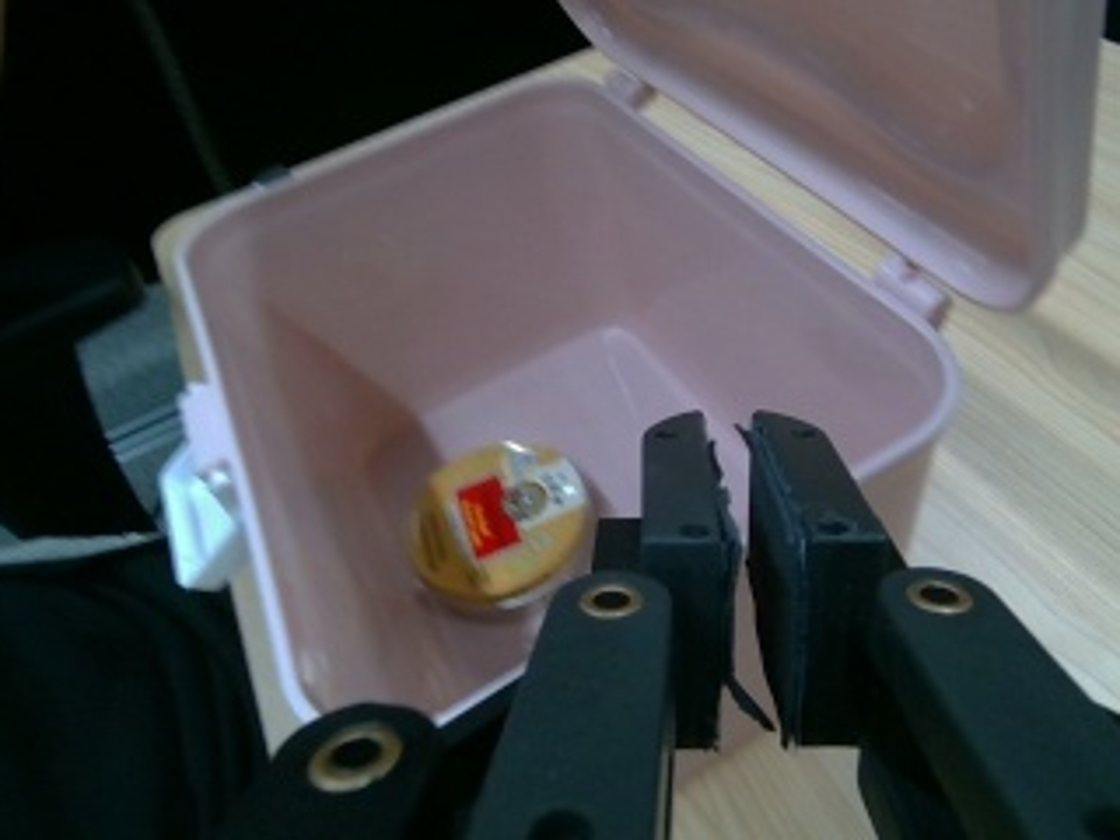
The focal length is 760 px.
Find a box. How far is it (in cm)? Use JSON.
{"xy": [502, 278], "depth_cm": 33.5}
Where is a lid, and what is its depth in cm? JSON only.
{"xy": [908, 99], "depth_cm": 16.9}
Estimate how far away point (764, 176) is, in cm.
45.5
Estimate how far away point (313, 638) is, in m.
0.167
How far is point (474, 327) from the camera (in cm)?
34.2
